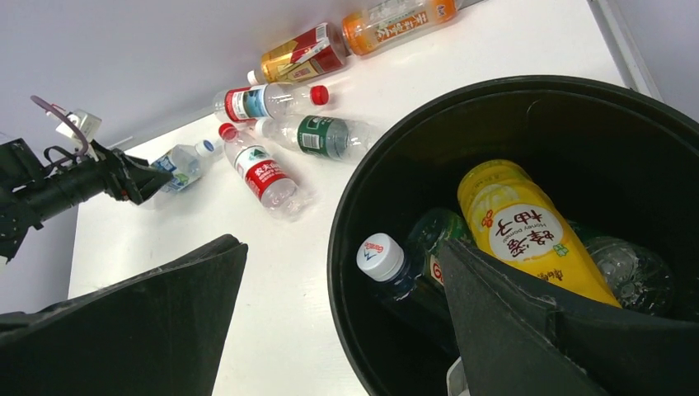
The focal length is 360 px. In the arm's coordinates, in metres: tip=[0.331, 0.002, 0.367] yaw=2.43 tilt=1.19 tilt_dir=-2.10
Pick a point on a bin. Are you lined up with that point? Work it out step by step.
Bin: at (354, 205)
Spot straight below the gripper: (414, 264)
Offset right in the picture: about -0.037 m
Offset up in the picture: about 0.042 m
Picture right, in the arm's axes = (cos(yaw), sin(yaw)) = (cos(2.43), sin(2.43)) = (-0.757, 0.653)
Picture up, in the arm's axes = (-sin(yaw), cos(yaw)) = (-0.653, -0.757)
Move = offset right * picture right + offset up * picture up = -0.037 * (-0.757, 0.653) + 0.042 * (-0.653, -0.757) = (0.001, -0.056) m
Target = tip + move = (0.331, 0.002) + (0.001, -0.056) = (0.332, -0.054) m
Length of the move = sqrt(0.001^2 + (-0.056)^2) = 0.056 m
Lined up (within 0.02 m)? 0.056 >= 0.02, so no
